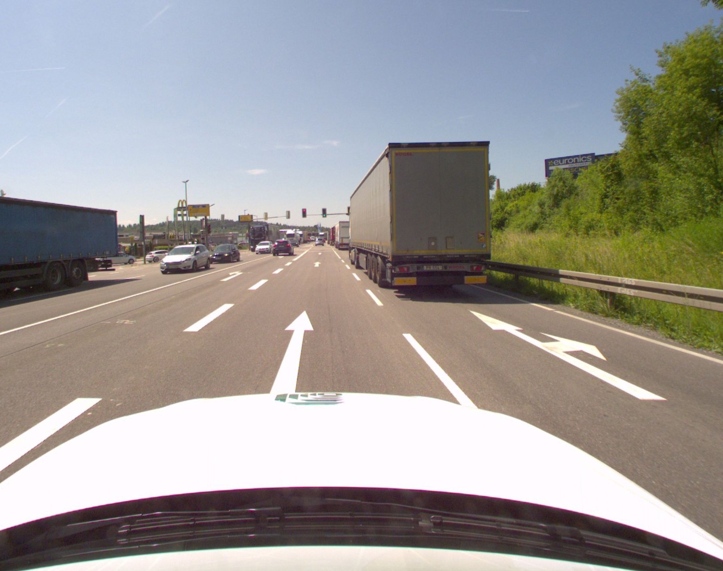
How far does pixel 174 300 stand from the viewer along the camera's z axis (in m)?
10.0

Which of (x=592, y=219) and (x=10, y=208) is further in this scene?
(x=592, y=219)

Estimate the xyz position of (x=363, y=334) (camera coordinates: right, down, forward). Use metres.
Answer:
(-0.03, 0.76, 6.94)

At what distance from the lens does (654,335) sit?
715 centimetres

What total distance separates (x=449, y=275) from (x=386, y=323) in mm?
4522

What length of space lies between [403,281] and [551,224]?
3516 cm

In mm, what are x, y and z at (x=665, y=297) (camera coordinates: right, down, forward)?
(4849, 135, 7587)

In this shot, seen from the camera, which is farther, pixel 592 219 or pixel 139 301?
pixel 592 219

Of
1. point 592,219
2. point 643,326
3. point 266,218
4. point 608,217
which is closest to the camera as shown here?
point 643,326

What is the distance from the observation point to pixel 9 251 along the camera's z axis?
11221 mm

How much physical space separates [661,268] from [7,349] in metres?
13.8

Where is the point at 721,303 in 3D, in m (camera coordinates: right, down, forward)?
(4.94, 0.19, 6.64)

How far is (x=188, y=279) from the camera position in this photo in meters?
16.0

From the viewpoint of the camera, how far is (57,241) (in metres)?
13.4

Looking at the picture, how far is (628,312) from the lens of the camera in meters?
8.80

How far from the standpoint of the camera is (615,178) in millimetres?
29259

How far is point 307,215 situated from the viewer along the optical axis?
193 ft

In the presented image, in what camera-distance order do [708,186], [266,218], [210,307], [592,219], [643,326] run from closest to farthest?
1. [643,326]
2. [210,307]
3. [708,186]
4. [592,219]
5. [266,218]

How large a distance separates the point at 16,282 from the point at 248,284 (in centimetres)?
858

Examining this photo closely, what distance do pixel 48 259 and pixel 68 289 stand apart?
141 centimetres

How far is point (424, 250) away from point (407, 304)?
135 cm

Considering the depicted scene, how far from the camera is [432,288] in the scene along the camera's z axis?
13.3 m

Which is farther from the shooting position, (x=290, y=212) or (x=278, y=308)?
(x=290, y=212)
